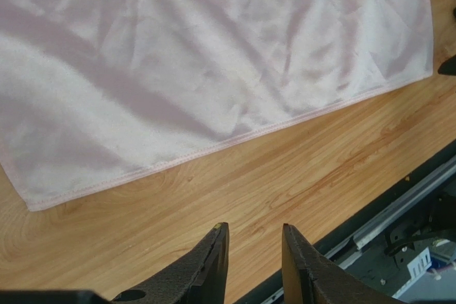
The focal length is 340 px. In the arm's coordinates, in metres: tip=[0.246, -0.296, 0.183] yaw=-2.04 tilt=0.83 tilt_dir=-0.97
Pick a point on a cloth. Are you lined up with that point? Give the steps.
Cloth: pixel (118, 86)
Spot straight below the gripper: (165, 179)
Error right in the image ≈ -0.036 m
Error up in the image ≈ 0.078 m
Image right, in the arm's axes = (cos(yaw), sin(yaw)) = (cos(-2.04), sin(-2.04)) = (-0.452, -0.892)
Image up, in the arm's axes = (-sin(yaw), cos(yaw)) = (0.892, -0.452)
Move = error right * image right + error up * image up = -0.036 * (-0.452, -0.892) + 0.078 * (0.892, -0.452) = (0.086, -0.003) m
Target = tip + move = (0.246, -0.296) + (0.086, -0.003) = (0.332, -0.299) m
Distance to move = sqrt(0.086^2 + (-0.003)^2) = 0.086 m
Lined up (within 0.02 m)? 0.086 >= 0.02, so no
